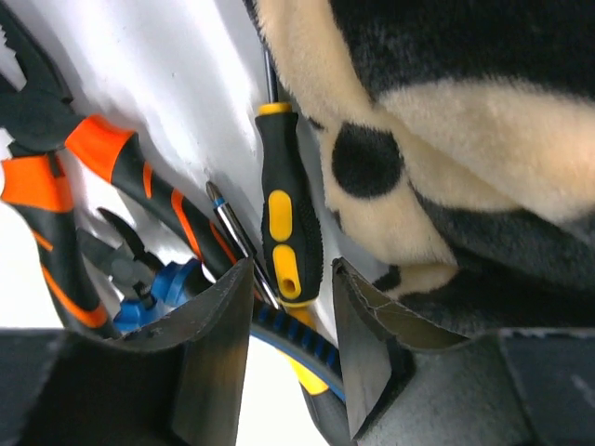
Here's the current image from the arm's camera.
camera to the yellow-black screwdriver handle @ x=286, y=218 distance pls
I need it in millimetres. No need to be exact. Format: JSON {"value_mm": 173}
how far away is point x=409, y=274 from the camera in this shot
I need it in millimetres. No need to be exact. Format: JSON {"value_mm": 136}
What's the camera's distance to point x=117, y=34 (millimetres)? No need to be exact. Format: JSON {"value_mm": 160}
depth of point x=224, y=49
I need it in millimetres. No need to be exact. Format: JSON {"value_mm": 171}
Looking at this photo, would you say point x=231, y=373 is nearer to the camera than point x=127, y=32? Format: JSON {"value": true}
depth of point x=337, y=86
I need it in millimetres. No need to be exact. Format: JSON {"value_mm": 115}
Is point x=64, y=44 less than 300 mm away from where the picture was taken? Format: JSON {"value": true}
